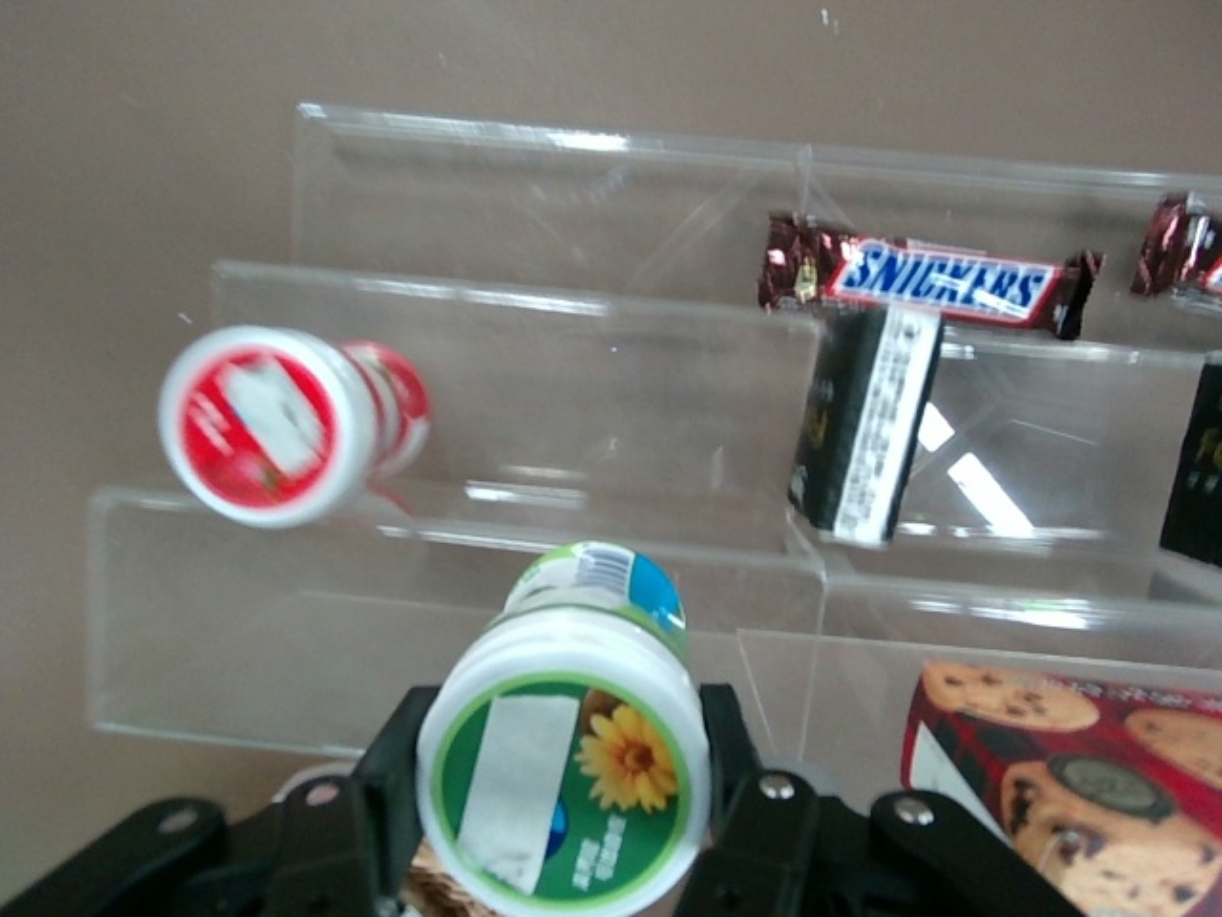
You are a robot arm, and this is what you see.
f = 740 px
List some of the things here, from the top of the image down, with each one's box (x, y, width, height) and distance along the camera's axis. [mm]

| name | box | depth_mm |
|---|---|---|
| clear acrylic display shelf | [292, 103, 930, 249] | 359 |
| Snickers candy bar | [1130, 193, 92, 113] | 312 |
| Snickers candy bar | [758, 214, 344, 126] | 319 |
| clear acrylic display shelf | [90, 264, 1132, 540] | 334 |
| red and white container | [158, 327, 272, 200] | 204 |
| red cookie box | [901, 661, 321, 256] | 163 |

